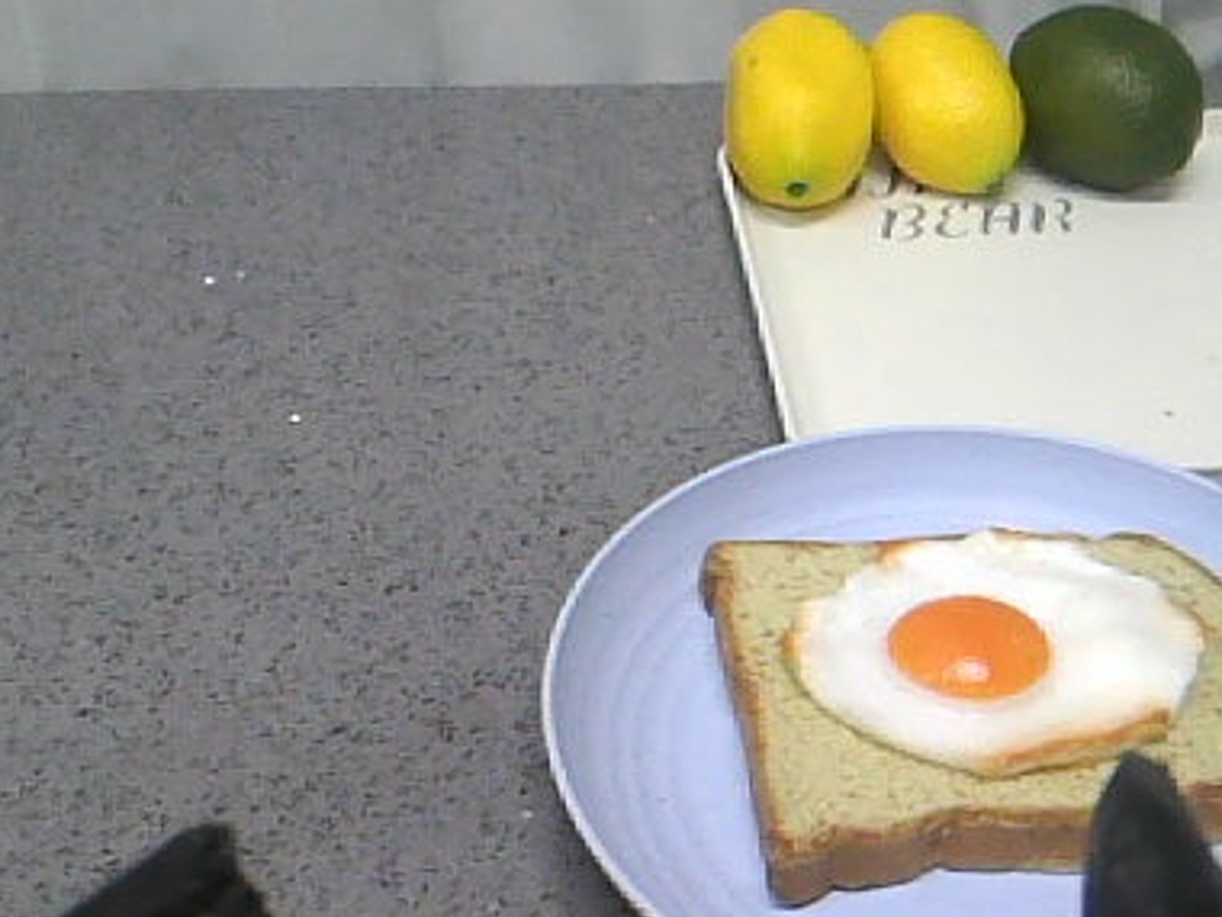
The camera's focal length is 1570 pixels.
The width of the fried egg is 10.1 centimeters.
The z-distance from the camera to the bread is 36.3 centimeters.
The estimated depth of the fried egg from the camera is 38.6 centimeters.
